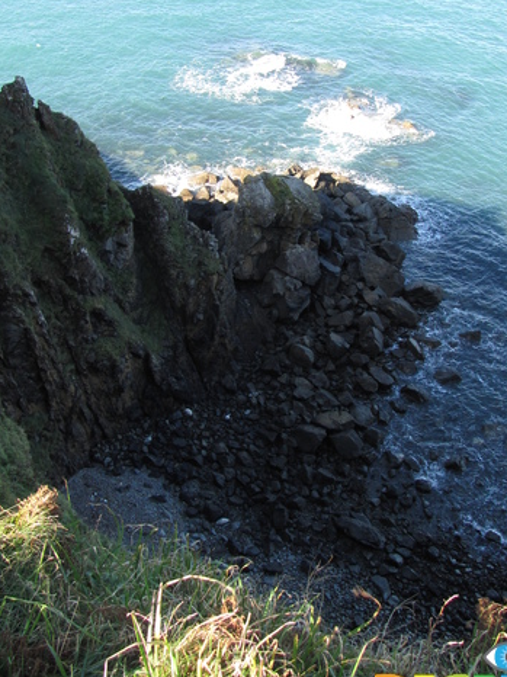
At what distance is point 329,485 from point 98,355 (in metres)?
11.2

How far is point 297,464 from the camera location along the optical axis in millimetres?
29811

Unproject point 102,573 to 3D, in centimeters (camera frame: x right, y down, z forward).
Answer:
(-206, 320, 973)

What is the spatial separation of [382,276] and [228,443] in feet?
47.3

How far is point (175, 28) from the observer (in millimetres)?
76340

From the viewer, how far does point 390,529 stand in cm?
2788

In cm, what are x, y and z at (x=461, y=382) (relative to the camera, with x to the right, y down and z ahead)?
(1060, 225, 3500)

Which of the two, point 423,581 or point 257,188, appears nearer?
point 423,581

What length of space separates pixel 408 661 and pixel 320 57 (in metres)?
69.9

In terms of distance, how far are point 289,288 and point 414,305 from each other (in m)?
8.01

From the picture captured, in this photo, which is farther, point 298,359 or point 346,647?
point 298,359

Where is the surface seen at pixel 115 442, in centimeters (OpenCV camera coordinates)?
(-594, 445, 3024)

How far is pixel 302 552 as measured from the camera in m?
26.7

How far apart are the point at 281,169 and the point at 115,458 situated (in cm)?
2975

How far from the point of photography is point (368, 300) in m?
37.4

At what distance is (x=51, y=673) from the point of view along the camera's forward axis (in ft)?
26.1

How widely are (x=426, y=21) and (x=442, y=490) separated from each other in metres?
64.6

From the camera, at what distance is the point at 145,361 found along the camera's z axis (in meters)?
31.3

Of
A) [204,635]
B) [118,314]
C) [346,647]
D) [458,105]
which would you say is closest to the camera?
[204,635]

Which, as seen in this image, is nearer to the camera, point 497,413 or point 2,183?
point 2,183

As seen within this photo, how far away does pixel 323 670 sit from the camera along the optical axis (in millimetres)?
8632

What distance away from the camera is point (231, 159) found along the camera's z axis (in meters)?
53.8

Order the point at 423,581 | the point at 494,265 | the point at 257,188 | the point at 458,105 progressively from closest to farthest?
the point at 423,581 → the point at 257,188 → the point at 494,265 → the point at 458,105
